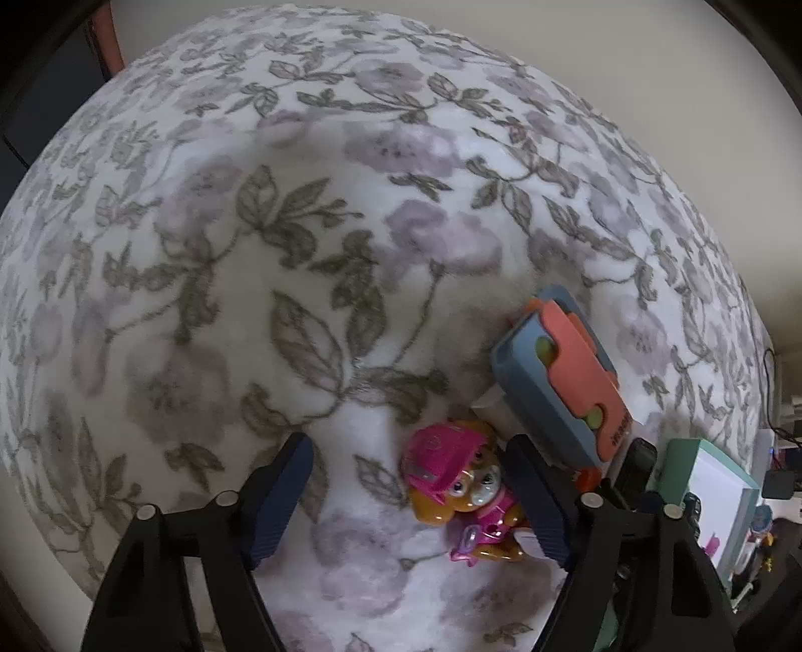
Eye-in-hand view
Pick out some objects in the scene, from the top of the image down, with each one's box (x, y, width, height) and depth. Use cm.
1. blue and orange toy: [491, 286, 141, 183]; 10.6 cm
2. pink puppy toy figure: [402, 422, 123, 144]; 10.5 cm
3. black plastic part: [614, 437, 43, 69]; 10.8 cm

